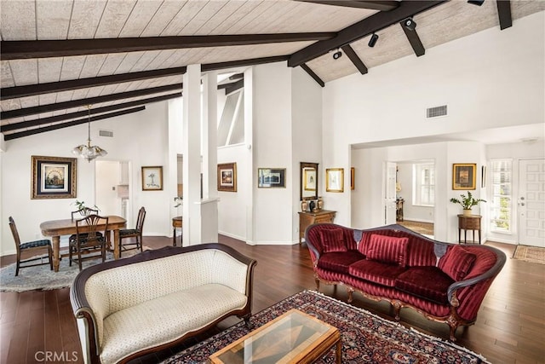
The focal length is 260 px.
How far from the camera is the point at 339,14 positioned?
4078mm

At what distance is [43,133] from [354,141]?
720 cm

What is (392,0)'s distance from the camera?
4.05 meters

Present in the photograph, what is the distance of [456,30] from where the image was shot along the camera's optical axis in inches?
184

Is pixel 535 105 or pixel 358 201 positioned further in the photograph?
pixel 358 201

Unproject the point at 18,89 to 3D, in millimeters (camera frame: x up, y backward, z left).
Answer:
(1040, -2867, 2848)

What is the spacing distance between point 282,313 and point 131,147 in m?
6.12

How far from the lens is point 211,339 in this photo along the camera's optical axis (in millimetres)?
2504

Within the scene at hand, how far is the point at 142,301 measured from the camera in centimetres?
248

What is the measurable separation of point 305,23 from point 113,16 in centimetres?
273

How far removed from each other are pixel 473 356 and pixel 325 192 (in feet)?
15.9

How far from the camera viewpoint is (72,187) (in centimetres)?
612

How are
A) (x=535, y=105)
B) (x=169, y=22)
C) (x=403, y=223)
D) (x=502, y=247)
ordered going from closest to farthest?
(x=169, y=22) → (x=535, y=105) → (x=502, y=247) → (x=403, y=223)

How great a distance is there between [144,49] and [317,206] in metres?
4.98

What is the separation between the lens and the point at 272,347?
190 cm

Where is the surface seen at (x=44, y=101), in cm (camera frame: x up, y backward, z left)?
(119, -382, 340)

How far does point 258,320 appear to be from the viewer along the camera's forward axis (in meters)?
2.82

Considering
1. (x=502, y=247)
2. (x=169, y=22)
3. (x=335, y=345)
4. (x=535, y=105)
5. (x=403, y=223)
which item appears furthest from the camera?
(x=403, y=223)

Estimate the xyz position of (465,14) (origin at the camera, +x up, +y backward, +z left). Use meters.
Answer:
(2.84, -4.33, -3.26)

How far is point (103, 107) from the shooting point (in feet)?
17.7

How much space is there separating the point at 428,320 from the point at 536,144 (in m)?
5.76

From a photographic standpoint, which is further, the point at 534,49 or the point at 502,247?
the point at 502,247

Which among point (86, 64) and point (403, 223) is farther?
point (403, 223)
